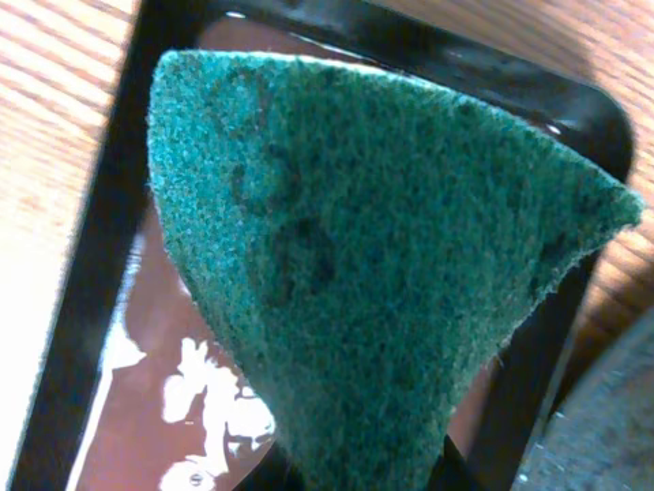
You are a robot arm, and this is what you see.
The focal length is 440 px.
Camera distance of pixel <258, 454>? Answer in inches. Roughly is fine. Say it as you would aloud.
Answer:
eight inches
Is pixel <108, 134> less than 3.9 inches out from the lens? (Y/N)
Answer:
N
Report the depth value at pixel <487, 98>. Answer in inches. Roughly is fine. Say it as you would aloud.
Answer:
seven inches
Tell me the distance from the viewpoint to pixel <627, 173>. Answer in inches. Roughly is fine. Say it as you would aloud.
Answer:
six inches
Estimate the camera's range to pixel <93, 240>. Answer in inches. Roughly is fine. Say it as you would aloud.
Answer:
seven inches
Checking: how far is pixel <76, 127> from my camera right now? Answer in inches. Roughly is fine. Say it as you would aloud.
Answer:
eight inches
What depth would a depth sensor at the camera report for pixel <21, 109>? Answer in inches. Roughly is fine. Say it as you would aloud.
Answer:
eight inches
